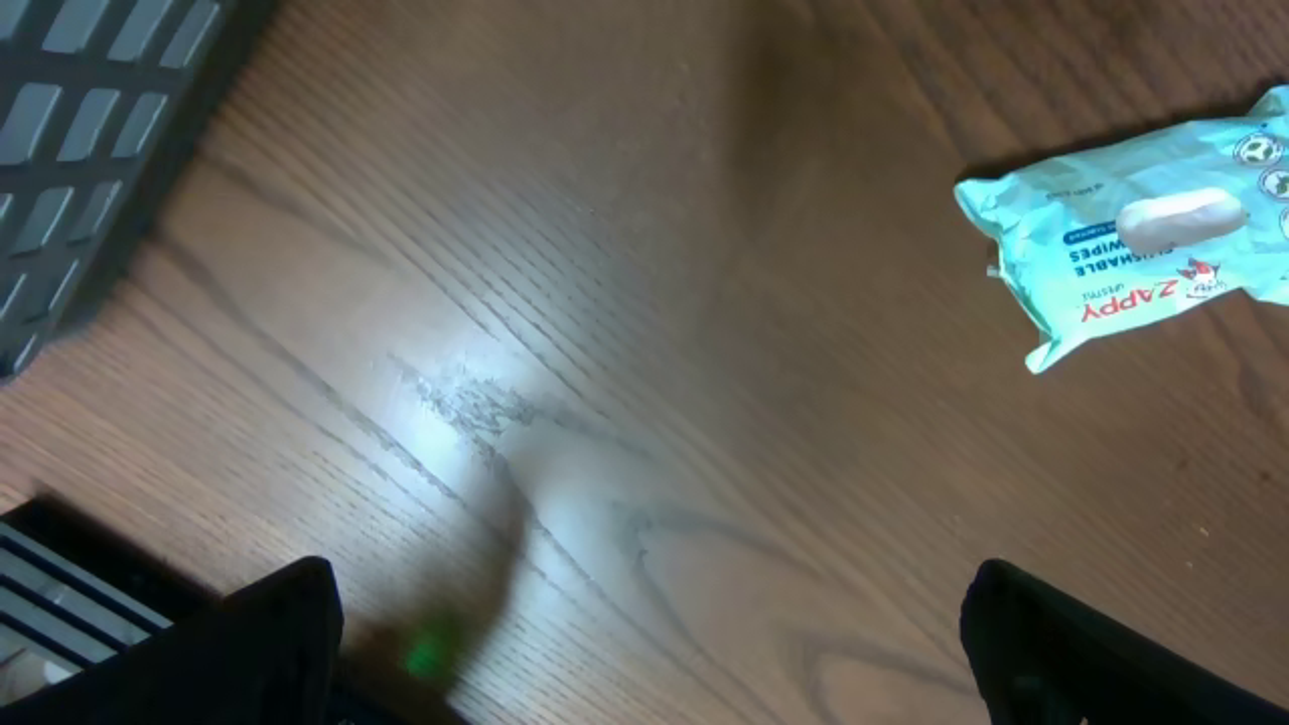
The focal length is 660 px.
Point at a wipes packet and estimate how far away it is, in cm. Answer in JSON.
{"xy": [1138, 224], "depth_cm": 23.9}
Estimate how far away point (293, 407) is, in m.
0.301
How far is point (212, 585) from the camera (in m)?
0.328
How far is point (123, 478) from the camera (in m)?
0.312
